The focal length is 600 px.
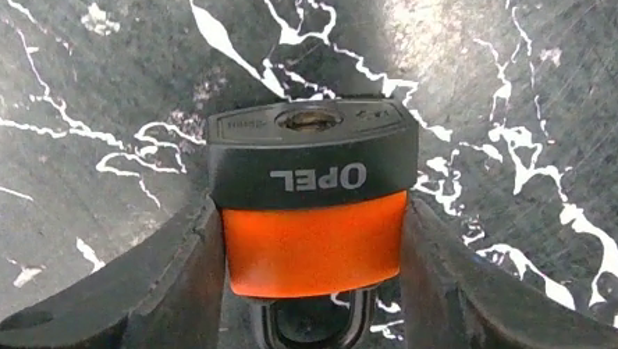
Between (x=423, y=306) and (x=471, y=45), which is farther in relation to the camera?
(x=471, y=45)

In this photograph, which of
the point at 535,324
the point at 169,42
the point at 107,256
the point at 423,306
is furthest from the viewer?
the point at 107,256

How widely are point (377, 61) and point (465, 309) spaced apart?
2.94 inches

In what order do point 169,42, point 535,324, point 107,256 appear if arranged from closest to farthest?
1. point 535,324
2. point 169,42
3. point 107,256

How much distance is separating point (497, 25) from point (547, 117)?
0.03 metres

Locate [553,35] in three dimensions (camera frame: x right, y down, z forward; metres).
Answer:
(0.059, -0.033, 0.140)

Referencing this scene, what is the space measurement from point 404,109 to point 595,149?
54mm

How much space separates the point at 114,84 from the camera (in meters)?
0.14

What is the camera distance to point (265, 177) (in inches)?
4.89

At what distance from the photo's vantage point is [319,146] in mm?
122

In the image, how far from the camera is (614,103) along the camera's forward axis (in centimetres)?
14.8

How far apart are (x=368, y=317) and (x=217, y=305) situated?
0.128ft

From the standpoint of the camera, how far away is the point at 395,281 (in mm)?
165

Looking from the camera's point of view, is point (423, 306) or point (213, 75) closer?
point (423, 306)

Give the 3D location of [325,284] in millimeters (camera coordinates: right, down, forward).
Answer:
(4, 24, 133)

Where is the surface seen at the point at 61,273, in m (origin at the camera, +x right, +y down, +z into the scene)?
(-0.064, 0.026, 0.160)

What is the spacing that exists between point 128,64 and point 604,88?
0.380 feet

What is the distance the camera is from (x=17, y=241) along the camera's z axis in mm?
156

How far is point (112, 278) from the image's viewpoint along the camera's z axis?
93 millimetres

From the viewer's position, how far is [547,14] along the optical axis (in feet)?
0.46

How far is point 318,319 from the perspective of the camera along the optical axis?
6.19 inches

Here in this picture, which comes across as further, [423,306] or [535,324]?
[423,306]

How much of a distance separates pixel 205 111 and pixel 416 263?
2.45 inches
